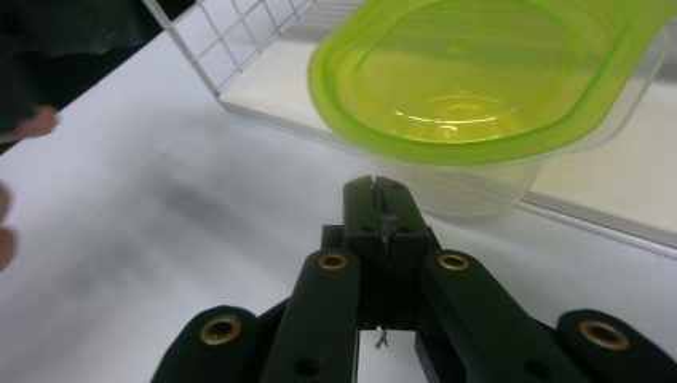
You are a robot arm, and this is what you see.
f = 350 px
Prompt: What is the range offset of the spot at pixel (128, 189) behind the spot at pixel (572, 206) in centimeters? Number only.
Response: 11.1

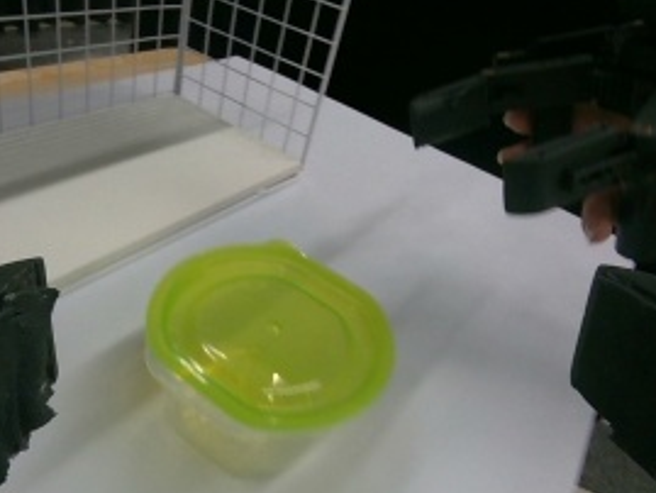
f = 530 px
Prompt: What is the range offset of the spot at pixel (89, 303) behind the spot at pixel (652, 3) in centimeters? Number only.
Response: 5.3

